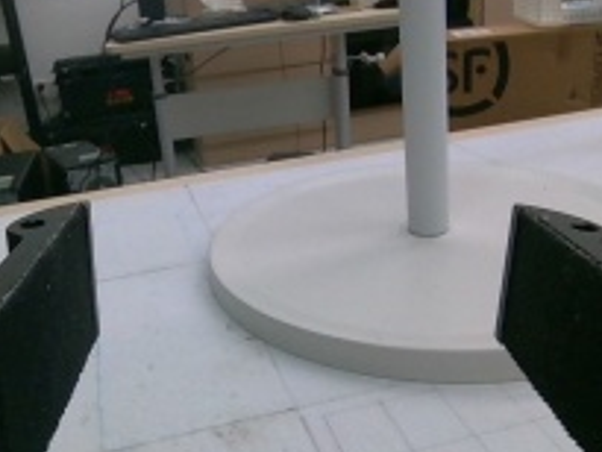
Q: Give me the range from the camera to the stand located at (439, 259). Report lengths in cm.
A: 28.0 cm
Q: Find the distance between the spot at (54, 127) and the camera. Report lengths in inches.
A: 102.2 in
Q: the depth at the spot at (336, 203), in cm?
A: 34.9 cm
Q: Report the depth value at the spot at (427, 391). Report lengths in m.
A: 0.216 m
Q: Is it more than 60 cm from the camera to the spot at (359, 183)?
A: no
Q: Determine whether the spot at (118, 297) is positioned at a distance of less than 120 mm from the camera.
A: no
